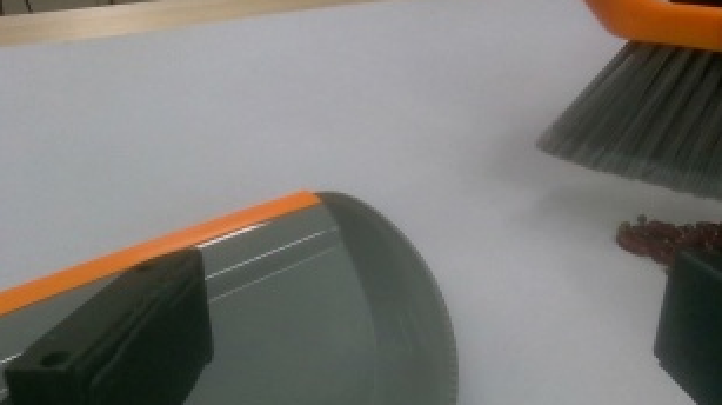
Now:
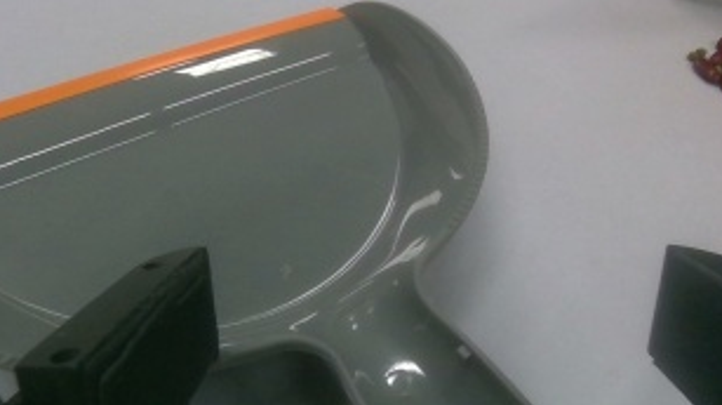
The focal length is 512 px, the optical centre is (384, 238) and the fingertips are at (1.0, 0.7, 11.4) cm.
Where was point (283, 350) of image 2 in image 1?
out of view
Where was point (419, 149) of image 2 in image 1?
[393, 352]
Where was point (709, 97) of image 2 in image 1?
[644, 270]
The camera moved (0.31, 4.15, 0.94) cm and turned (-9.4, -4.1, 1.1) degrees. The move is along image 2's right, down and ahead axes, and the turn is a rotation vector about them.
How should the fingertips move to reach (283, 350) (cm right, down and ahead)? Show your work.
In image 1: out of view, so can't triangulate
Depth by eye ≈ 13.5 cm
Right of the camera = (x - centre x) · depth / focal length = (283 - 384) · 13.5 / 512 = -2.7 cm
Down from the camera = (y - centre y) · depth / focal length = (350 - 238) · 13.5 / 512 = 3.0 cm
Offset = (right, down, depth) - fingertips = (-2.7, 3.0, 13.5) - (1.0, 0.7, 11.4) = (-3.7, 2.3, 2.1) cm
Would the fingertips close on that exact spot? no
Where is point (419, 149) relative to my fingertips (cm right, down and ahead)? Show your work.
In image 1: (393, 352)
Lens distortion: small
Corrected for the turn = (393, 352) rotated by (9.4, 4.1, -1.1) degrees = (431, 266)
Disparity in y = 266 - 149 = 117 px
Pixels from centre = 266 - 238 = 28 px
Depth = (focal length · move down - pixels from centre · move ahead) / disparity = (512 · 4.15 - 28 · 0.94) / 117 = (2124.8 - 26.32) / 117 = 2098.48 / 117 = 17.9 cm
Right of the camera = (x - centre x) · depth / focal length = (419 - 384) · 17.9 / 512 = 1.2 cm
Down from the camera = (y - centre y) · depth / focal length = (149 - 238) · 17.9 / 512 = -3.1 cm
Offset = (right, down, depth) - fingertips = (1.2, -3.1, 17.9) - (1.0, 0.7, 11.4) = (0.2, -3.8, 6.5) cm
Would the fingertips close on that exact spot? no
